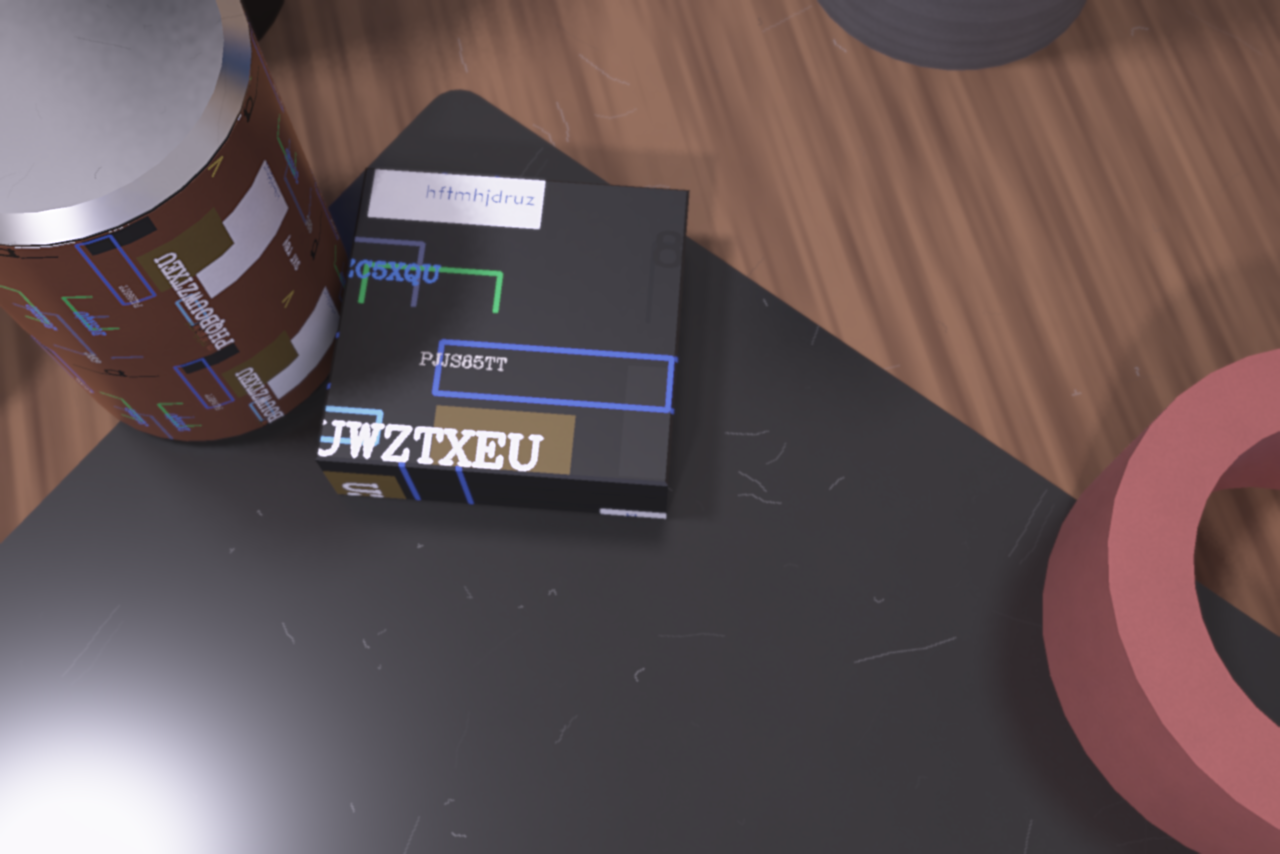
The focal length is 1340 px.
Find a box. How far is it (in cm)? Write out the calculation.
Position in the image: (508, 343)
Opposite edges: (337, 329), (677, 354)
Apparent size = sqrt((677 - 337)**2 + (354 - 329)**2) = 341 px
Actual size ~ 8.1 cm
Distance = focal length * actual size / apparent size = 1340 * 8.1 / 341 = 31.8 cm
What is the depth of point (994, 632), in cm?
32.2
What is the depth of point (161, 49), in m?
0.249
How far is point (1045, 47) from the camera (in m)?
0.383
